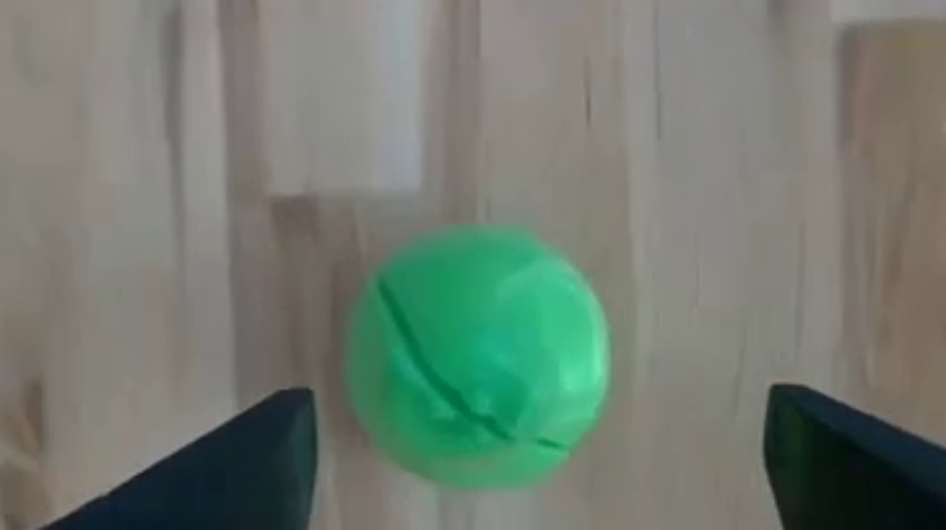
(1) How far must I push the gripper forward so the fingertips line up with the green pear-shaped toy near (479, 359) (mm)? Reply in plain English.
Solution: The gripper's remaining advance to be level with the green pear-shaped toy near (479, 359) is 20 mm.
